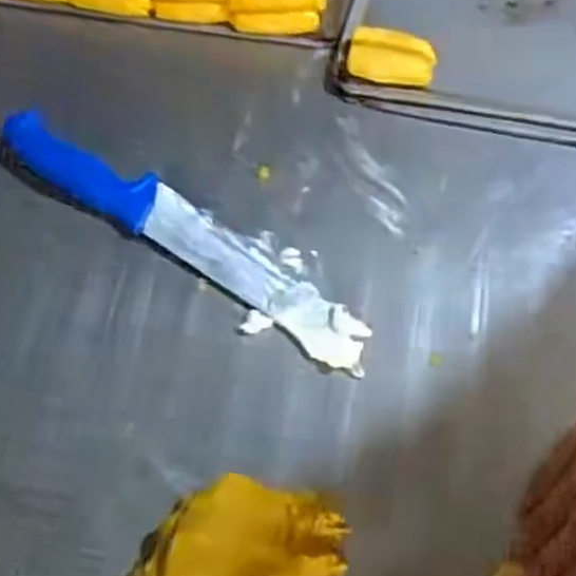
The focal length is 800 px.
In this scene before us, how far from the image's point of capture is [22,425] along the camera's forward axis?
529mm

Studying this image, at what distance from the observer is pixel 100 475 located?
1.732ft

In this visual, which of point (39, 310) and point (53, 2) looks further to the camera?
point (53, 2)

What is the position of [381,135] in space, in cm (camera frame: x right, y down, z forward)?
(7.2, -11.7, 60.2)

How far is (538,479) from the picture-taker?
1.561 feet

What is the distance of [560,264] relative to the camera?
55.6 cm

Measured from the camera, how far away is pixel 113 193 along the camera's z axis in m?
0.58

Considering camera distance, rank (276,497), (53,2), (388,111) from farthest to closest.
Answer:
(53,2) → (388,111) → (276,497)

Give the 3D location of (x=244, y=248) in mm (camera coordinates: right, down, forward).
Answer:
(-30, -29, 570)

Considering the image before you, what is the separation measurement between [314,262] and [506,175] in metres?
0.16

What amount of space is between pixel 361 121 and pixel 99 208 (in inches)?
8.05

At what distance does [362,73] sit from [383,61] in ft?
0.06

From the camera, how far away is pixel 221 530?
46.6 cm

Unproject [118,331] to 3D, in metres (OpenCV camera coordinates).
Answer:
(-0.110, 0.028, 0.546)

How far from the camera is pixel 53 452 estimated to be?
1.732 feet

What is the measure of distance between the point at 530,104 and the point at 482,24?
101 mm

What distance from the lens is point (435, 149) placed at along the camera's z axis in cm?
59.5

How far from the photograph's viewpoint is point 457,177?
0.58 m

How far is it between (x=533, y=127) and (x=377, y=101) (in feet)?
0.40

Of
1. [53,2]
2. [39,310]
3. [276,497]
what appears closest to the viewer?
[276,497]

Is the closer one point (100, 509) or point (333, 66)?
point (100, 509)

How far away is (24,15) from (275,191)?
28.0 cm
